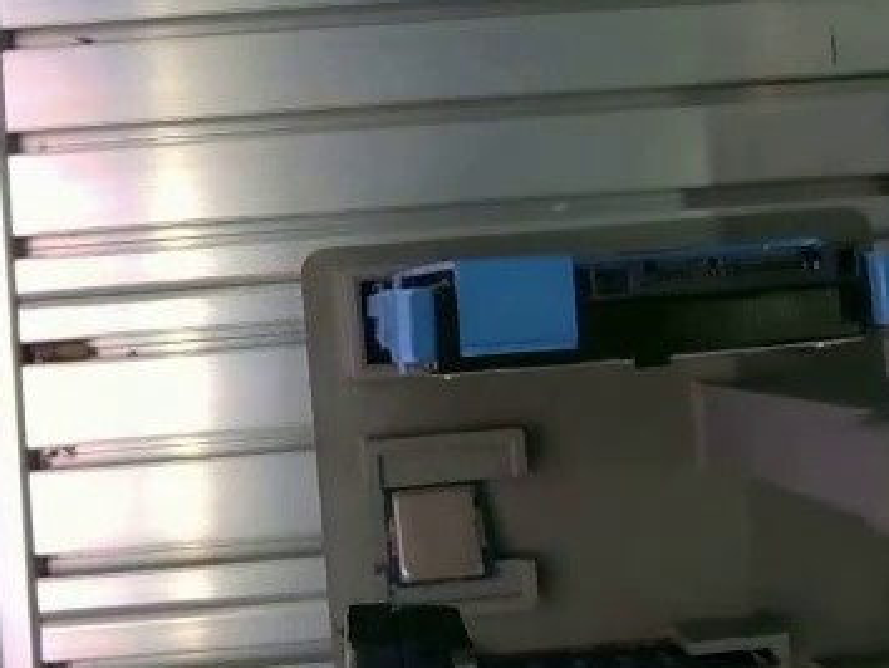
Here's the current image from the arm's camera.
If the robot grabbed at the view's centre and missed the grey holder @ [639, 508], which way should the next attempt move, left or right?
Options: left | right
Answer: right
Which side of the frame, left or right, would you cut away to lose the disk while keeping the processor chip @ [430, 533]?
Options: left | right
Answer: right
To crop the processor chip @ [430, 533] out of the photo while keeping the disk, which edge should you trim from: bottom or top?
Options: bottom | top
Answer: bottom
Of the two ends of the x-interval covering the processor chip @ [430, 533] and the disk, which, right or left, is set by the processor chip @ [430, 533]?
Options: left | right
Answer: left
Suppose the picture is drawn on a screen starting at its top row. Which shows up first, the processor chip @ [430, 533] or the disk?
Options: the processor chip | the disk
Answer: the disk
